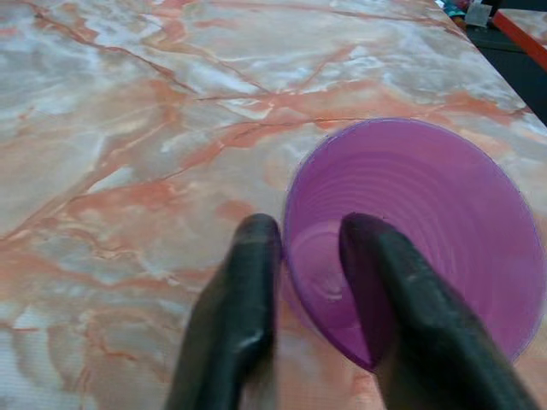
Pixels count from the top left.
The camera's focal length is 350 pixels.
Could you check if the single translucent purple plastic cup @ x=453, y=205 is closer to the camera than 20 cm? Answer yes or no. Yes
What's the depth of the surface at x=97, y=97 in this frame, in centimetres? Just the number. 27.6
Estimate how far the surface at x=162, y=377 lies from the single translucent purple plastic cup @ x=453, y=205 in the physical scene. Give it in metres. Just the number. 0.136
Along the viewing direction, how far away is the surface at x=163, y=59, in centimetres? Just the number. 33.0
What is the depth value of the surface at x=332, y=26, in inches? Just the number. 17.0
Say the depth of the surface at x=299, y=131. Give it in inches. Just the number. 10.5
